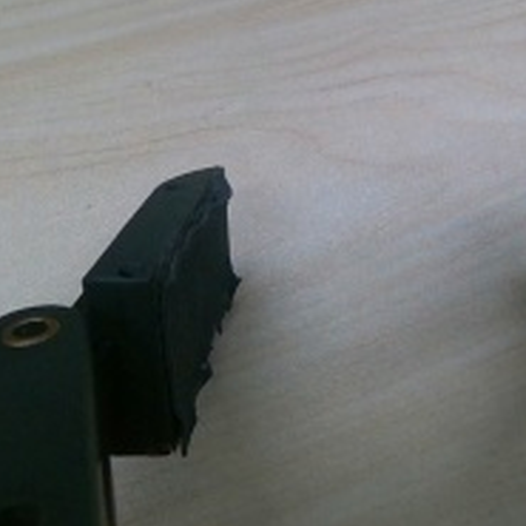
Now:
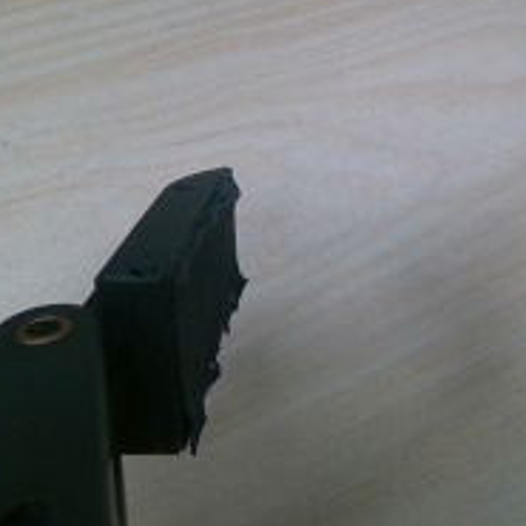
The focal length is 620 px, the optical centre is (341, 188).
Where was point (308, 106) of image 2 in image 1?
[454, 57]
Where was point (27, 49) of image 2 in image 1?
out of view
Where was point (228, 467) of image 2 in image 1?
[388, 419]
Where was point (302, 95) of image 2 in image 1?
[447, 45]
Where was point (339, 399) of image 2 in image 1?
[505, 355]
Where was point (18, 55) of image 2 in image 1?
[156, 1]
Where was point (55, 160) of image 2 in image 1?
[196, 102]
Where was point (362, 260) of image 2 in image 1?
[521, 212]
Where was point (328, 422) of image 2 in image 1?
[494, 378]
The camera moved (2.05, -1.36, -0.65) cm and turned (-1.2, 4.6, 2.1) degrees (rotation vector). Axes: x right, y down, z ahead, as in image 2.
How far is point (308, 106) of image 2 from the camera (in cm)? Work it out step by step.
Match in image 1: (454, 57)
Lens distortion: small
With the camera's turn undone = (454, 57) rotated by (1.2, -4.6, -2.1) degrees = (399, 42)
Disparity in x = 399 - 308 = 91 px
Pixels from centre = 399 - 341 = 58 px
Depth = (focal length * move right - pixels from centre * move ahead) / disparity = (620 * 2.05 - 58 * (-0.65)) / 91 = (1271 - (-37.7)) / 91 = 1308.7 / 91 = 14.4 cm
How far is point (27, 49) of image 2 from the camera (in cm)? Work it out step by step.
Match in image 1: out of view, so can't triangulate
Depth ~ 14.8 cm
